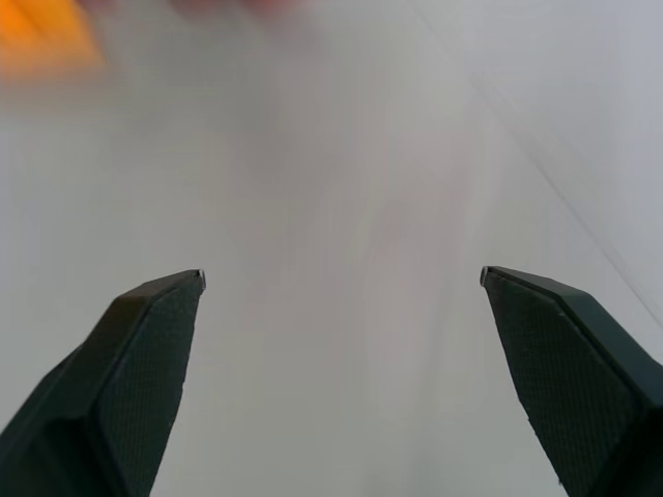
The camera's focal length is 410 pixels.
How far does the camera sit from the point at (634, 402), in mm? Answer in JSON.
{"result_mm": 57}
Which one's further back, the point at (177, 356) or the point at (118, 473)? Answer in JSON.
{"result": "point at (177, 356)"}
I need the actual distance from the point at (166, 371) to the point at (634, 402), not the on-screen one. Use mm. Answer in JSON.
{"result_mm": 77}
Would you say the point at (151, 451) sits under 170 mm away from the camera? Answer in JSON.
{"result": true}
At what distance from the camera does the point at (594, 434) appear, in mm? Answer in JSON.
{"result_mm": 64}
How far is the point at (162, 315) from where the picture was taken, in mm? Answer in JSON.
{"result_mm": 76}
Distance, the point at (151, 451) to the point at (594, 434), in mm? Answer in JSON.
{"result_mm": 74}
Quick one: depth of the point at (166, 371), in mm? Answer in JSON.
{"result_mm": 78}
